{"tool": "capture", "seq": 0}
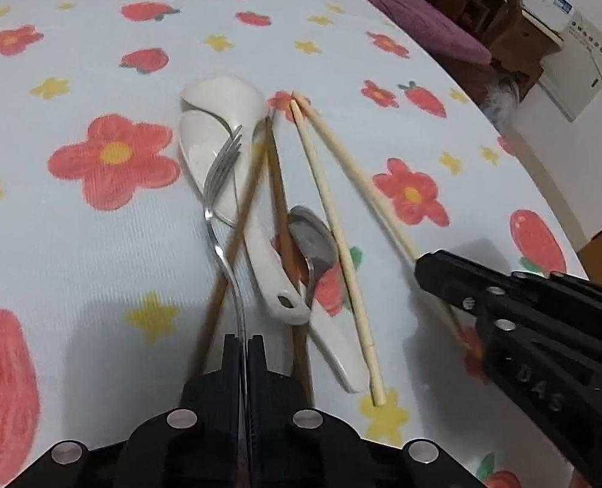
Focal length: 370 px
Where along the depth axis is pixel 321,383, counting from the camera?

about 0.148 m

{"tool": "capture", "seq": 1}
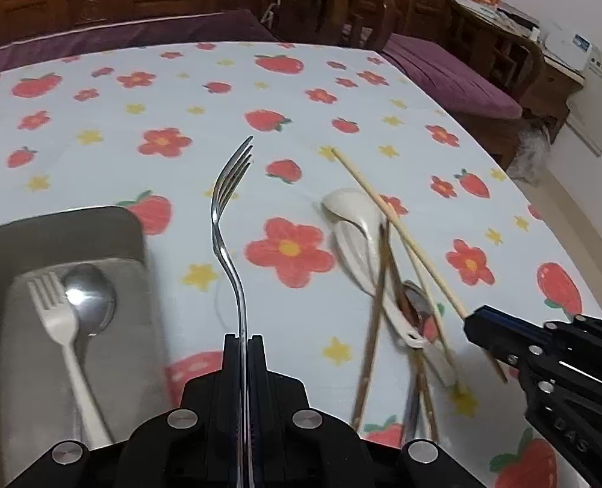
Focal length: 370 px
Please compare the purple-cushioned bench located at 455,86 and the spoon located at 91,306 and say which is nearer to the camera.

the spoon

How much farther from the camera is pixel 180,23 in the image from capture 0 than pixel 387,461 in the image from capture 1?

0.194 m

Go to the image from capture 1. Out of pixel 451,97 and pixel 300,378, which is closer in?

pixel 300,378

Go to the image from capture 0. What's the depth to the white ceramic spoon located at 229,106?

about 0.188 m

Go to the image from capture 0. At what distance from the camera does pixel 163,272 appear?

about 0.150 m

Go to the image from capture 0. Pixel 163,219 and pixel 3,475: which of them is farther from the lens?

pixel 163,219

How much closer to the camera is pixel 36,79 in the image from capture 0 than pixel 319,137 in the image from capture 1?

0.233 m

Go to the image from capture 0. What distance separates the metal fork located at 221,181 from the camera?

about 0.176 m

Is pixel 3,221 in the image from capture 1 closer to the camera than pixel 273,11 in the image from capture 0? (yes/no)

yes

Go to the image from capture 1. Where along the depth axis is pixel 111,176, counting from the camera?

about 0.312 m

